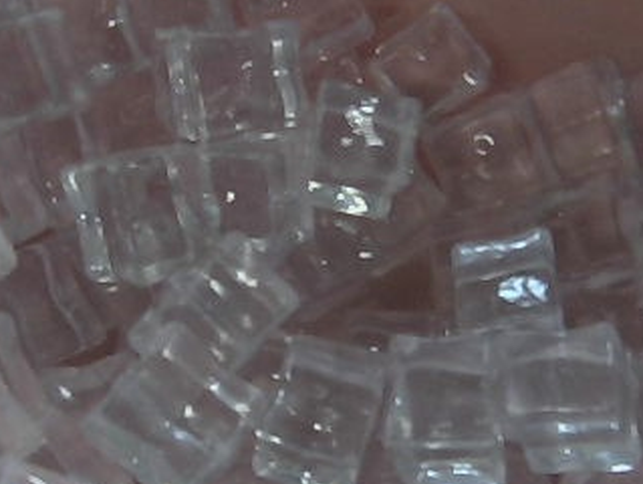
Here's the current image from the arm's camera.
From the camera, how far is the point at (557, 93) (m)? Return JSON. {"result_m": 0.219}
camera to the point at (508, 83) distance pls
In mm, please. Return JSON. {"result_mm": 237}
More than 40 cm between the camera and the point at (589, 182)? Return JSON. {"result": false}
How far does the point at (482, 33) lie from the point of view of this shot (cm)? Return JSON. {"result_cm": 23.5}
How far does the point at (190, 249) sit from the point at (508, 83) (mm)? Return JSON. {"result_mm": 92}
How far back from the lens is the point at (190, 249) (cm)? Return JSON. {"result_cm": 20.2}
